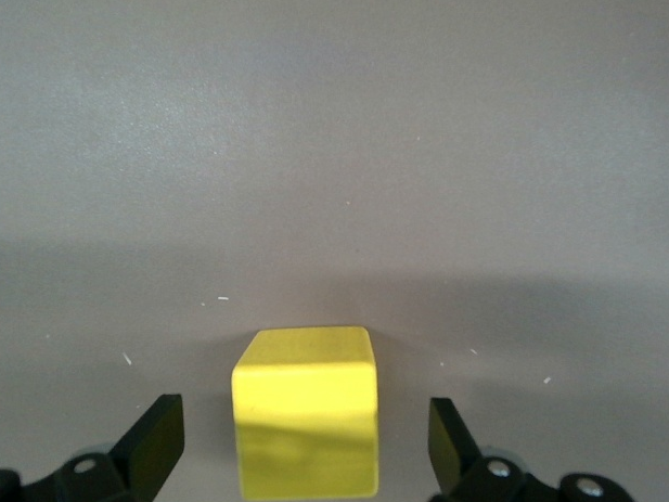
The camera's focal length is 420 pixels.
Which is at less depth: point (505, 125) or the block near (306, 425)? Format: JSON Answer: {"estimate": "block near (306, 425)"}
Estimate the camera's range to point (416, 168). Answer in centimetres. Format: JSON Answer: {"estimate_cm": 18.2}
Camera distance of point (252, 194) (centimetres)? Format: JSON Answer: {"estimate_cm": 18.5}
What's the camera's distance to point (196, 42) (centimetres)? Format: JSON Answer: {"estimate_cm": 17.9}
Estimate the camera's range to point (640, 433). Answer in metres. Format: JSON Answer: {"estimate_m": 0.190}
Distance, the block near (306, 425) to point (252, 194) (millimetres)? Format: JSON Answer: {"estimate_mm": 98}
